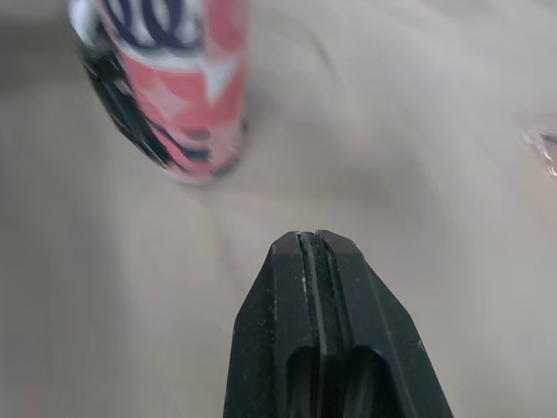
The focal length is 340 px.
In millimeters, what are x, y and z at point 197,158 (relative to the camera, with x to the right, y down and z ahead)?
(-50, -30, 205)

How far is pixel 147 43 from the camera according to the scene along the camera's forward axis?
13.2 centimetres

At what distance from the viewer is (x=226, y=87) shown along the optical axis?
0.161 m

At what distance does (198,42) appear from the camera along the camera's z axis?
0.132 meters

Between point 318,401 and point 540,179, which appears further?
point 540,179

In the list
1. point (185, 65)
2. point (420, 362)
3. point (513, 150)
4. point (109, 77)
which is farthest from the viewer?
point (513, 150)

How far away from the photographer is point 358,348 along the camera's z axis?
0.057 metres

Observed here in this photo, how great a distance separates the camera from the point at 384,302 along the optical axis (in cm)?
6.7

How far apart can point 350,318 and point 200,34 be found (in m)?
0.118

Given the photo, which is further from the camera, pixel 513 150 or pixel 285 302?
pixel 513 150

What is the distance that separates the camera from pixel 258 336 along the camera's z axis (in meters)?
0.061

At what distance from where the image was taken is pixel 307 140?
0.250m

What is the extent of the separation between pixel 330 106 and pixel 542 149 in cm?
16.6

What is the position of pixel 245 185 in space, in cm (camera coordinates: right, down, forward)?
(-2.4, -1.6, 23.3)

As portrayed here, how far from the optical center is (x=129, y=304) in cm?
19.9

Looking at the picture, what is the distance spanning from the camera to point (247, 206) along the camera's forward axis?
0.227 metres

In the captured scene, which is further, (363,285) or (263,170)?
(263,170)

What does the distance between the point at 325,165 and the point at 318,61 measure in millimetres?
100

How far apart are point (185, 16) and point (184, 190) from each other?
12.3cm

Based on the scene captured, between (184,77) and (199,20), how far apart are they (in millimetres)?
26

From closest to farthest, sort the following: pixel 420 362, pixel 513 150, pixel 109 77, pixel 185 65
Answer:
pixel 420 362 < pixel 185 65 < pixel 109 77 < pixel 513 150

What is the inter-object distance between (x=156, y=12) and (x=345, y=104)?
0.566ft

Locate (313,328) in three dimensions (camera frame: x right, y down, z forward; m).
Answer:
(0.006, 0.021, 0.060)
